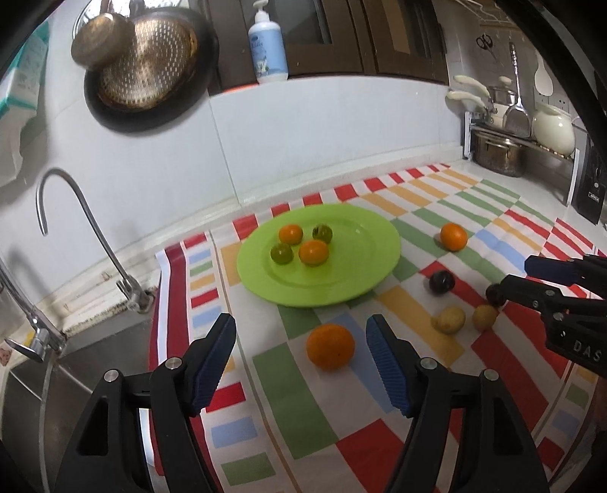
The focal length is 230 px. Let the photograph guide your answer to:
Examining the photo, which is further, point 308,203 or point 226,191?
point 308,203

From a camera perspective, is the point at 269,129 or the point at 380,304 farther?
the point at 269,129

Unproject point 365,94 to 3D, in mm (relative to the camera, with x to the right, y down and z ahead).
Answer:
(136, -341, 384)

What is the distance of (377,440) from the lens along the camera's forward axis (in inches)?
4.96

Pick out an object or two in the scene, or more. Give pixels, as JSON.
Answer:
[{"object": "striped tabletop", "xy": [504, 242]}]

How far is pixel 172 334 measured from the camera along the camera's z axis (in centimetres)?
24.5

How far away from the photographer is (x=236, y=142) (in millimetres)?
347

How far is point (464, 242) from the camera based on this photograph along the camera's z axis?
9.94 inches

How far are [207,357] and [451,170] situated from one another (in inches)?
26.12

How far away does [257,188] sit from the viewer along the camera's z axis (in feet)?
1.338

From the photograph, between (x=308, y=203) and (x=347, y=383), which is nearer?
(x=347, y=383)

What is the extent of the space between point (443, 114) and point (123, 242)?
0.848 meters

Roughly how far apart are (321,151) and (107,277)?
1.603 ft

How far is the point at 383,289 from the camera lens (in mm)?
246

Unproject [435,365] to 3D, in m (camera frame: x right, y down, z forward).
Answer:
(0.050, 0.040, 0.069)

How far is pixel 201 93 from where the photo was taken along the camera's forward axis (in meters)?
0.269

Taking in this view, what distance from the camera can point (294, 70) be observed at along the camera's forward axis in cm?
36.4

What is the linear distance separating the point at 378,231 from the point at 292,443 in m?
0.275
